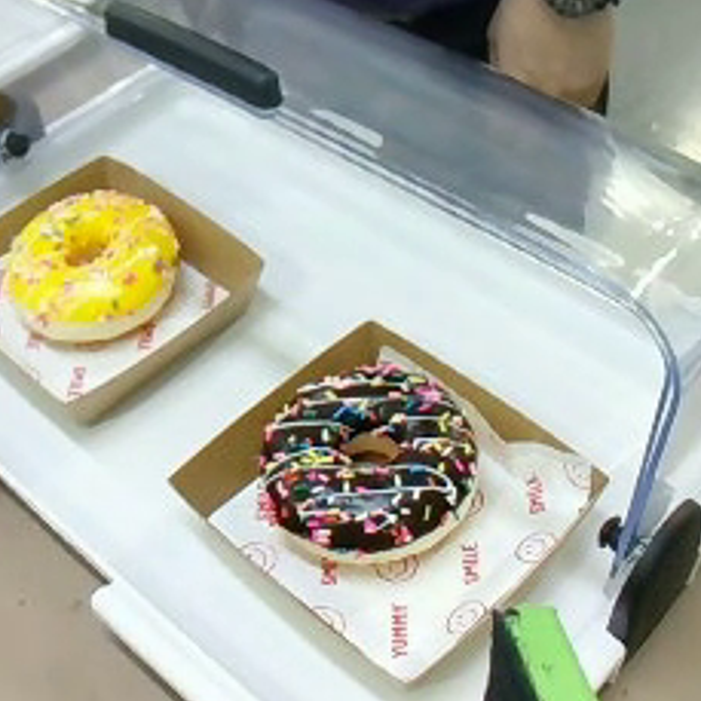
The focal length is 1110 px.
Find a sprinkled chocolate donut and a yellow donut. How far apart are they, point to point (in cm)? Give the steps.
Sprinkled chocolate donut: at (371, 451), depth ≈ 46.1 cm
Yellow donut: at (93, 267), depth ≈ 56.4 cm
Gap across the image ≈ 15.5 cm
Depth gap = 56.4 - 46.1 = 10.3 cm
Distance = √(gap across the image² + depth gap²) = √(15.5² + 10.3²) = 18.6 cm
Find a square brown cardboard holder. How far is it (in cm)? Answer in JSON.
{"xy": [215, 252], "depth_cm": 58.2}
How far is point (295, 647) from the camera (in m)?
0.440
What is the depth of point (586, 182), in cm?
36.3
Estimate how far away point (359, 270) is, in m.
0.589
